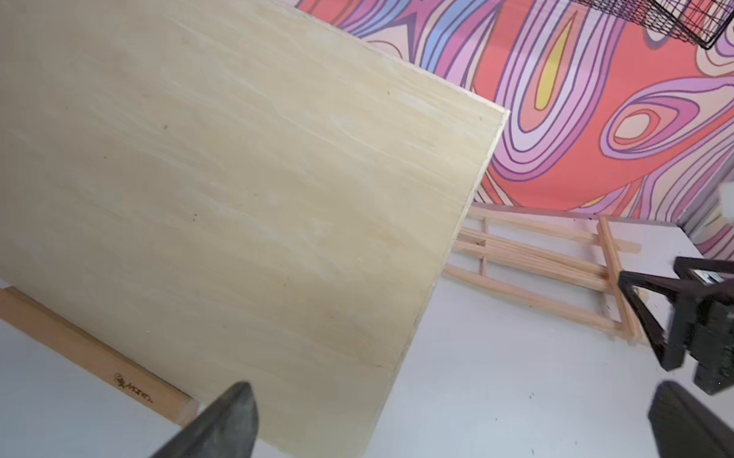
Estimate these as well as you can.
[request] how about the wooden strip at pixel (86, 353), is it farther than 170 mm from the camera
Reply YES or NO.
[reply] YES
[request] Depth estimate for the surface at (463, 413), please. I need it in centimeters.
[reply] The depth of the surface at (463, 413) is 45.2 cm.
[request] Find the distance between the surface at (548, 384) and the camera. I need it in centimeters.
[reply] The z-distance from the camera to the surface at (548, 384) is 48.5 cm.
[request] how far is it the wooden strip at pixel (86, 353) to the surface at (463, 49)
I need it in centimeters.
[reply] The actual distance between the wooden strip at pixel (86, 353) and the surface at (463, 49) is close to 50.6 cm.
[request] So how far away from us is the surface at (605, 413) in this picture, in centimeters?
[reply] In this image, the depth of the surface at (605, 413) is roughly 46.8 cm.
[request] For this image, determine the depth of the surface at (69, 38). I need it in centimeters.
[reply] The surface at (69, 38) appears at a camera distance of 32.4 cm.
